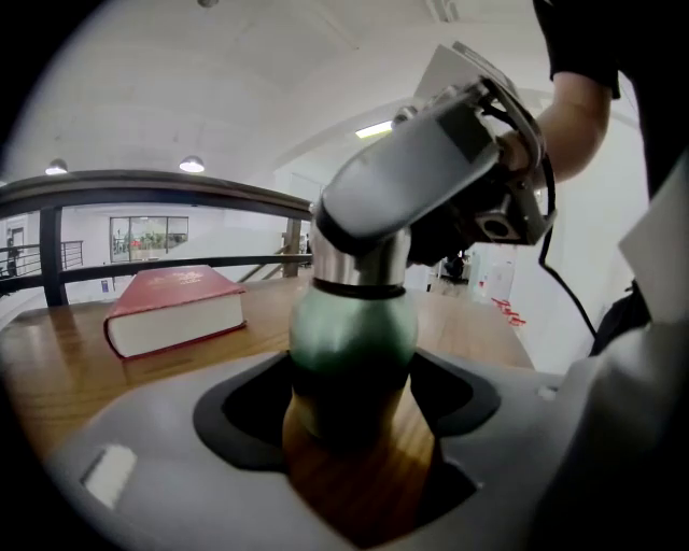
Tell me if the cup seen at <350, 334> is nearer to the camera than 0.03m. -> no
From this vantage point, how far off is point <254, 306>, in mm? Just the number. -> 270
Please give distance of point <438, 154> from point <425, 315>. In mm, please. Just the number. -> 306
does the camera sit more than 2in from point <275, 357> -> yes
